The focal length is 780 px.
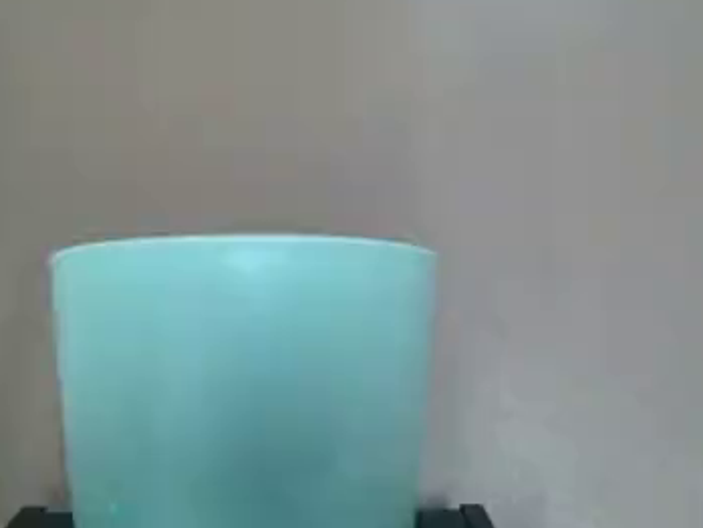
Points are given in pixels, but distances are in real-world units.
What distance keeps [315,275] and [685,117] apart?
12.5cm

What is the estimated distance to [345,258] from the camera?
0.119 metres

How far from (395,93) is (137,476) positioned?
4.67 inches

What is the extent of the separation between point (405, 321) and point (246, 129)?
0.086 m

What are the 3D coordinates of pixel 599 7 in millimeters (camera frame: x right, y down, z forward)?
(63, -66, 205)

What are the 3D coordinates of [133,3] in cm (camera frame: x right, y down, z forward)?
(-5.7, -6.9, 20.4)

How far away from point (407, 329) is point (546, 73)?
10.0cm

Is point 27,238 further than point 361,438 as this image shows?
Yes

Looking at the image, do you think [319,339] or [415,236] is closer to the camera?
[319,339]

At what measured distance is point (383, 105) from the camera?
0.197m

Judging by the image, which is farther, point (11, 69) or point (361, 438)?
point (11, 69)

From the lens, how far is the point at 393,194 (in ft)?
0.627

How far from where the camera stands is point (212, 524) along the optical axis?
0.379 ft

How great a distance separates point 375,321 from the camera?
0.123 metres

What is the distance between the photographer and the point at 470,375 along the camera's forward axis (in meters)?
0.180

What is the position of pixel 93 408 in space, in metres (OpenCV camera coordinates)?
(-0.041, 0.023, 0.121)

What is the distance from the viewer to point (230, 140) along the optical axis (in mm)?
194

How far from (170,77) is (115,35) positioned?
0.76 inches

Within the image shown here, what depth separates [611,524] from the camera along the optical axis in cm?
17.2

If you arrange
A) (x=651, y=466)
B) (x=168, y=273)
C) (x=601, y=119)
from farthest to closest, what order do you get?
1. (x=601, y=119)
2. (x=651, y=466)
3. (x=168, y=273)

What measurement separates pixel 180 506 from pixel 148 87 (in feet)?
0.388

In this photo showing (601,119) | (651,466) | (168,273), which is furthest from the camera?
(601,119)

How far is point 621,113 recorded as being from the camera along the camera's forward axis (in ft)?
0.649
